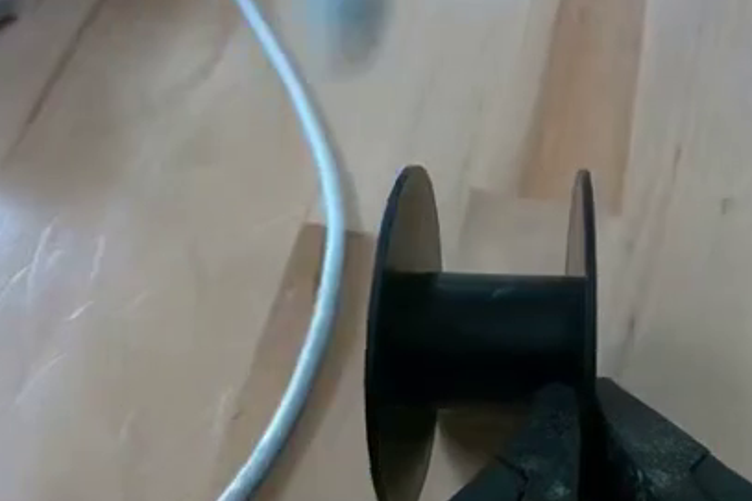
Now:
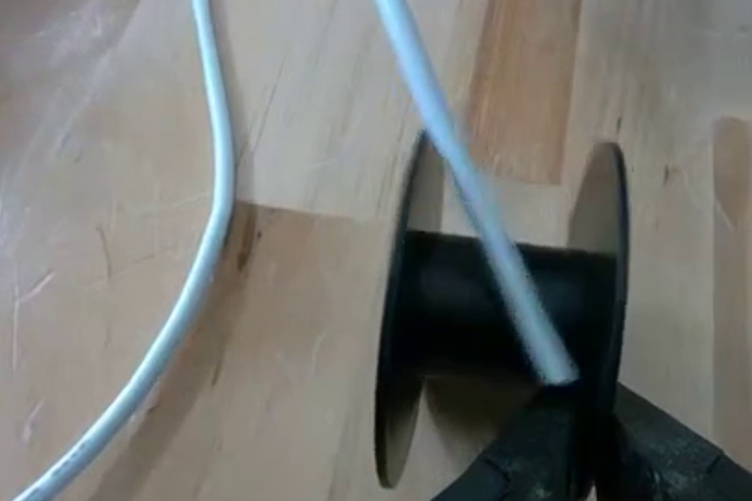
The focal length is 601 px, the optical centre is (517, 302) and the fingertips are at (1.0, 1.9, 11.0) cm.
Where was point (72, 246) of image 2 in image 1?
[167, 264]
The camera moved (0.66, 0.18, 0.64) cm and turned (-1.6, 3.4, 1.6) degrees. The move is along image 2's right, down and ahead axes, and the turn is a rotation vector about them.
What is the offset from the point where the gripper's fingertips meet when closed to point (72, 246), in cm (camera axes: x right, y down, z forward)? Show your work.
Match in image 1: (167, 264)
Lens distortion: small
With the camera's turn undone = (167, 264) rotated by (1.6, -3.4, -1.6) degrees = (115, 256)
Shift in x = 115 − 72 = 43 px
Pixels from centre = 115 − 517 = -402 px
Depth = (focal length × move right − pixels from centre × move ahead) ÷ shift = (601 × 0.66 − (-402) × 0.64) ÷ 43 = (396.66 − (-257.28)) ÷ 43 = 653.94 ÷ 43 = 15.2 cm
Right of the camera = (x − centre x) × depth ÷ focal length = (72 − 517) × 15.2 ÷ 601 = -11.3 cm
Down from the camera = (y − centre y) × depth ÷ focal length = (246 − 302) × 15.2 ÷ 601 = -1.4 cm
Offset = (right, down, depth) − fingertips = (-11.3, -1.4, 15.2) − (1.0, 1.9, 11.0) = (-12.3, -3.3, 4.2) cm
If I closed now, would that point be between the fingertips? no
